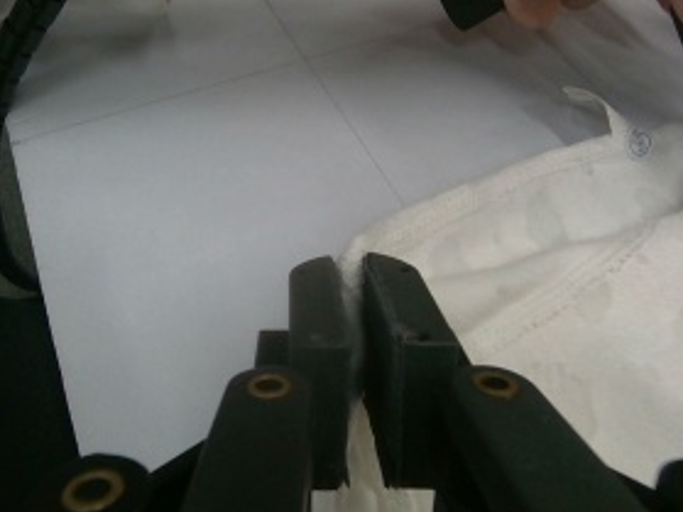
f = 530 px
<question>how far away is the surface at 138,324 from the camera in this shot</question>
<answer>The camera is 14cm from the surface at 138,324.</answer>
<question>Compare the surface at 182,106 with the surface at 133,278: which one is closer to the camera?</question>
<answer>The surface at 133,278 is the nearer one.</answer>
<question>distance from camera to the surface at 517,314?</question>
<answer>Approximately 14cm.</answer>
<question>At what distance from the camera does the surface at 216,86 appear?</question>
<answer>19cm.</answer>
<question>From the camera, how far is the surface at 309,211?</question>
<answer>It's 17cm away.</answer>
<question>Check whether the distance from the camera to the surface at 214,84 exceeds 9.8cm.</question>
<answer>yep</answer>
